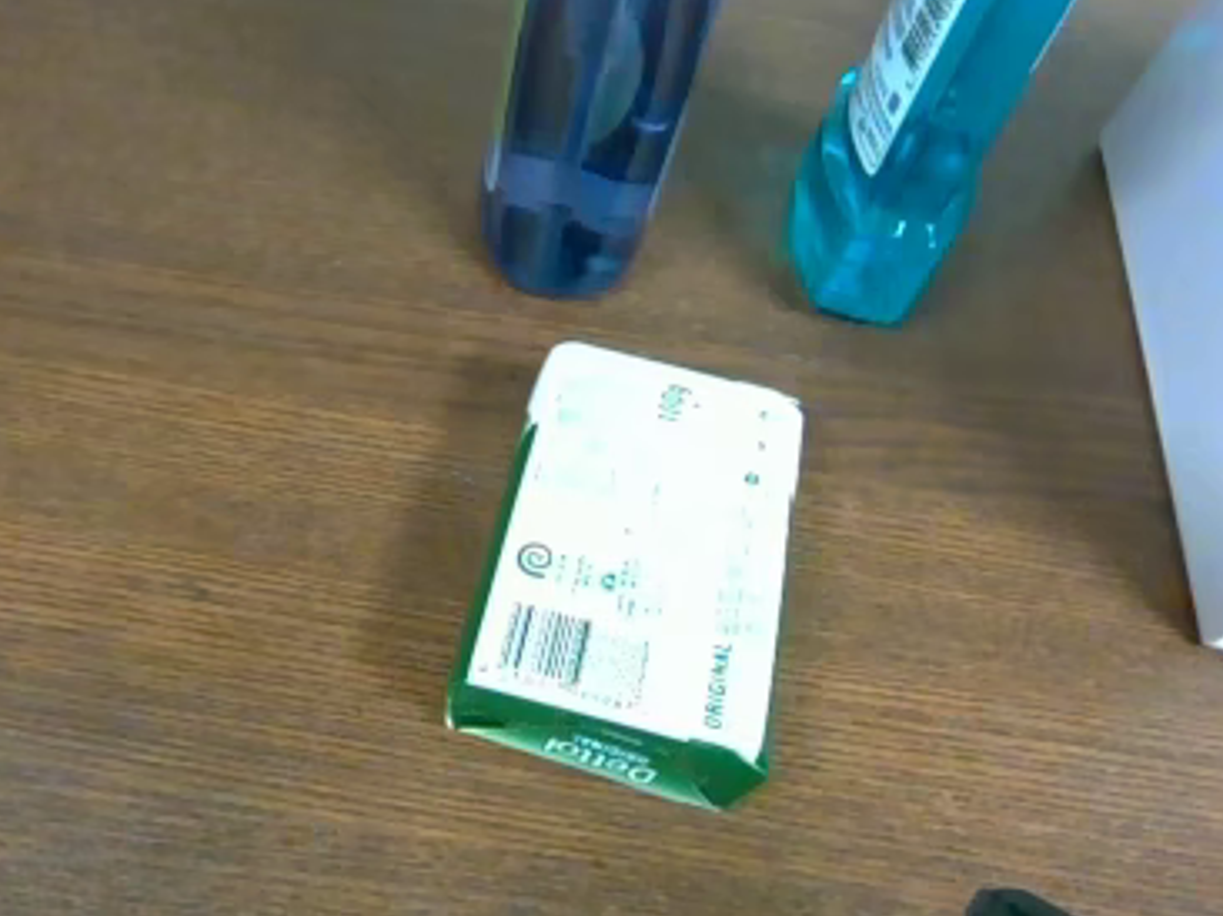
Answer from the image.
Query: How wide do my fingers need to spread to hold the packet at (633, 569)?
Result: 0.054 m
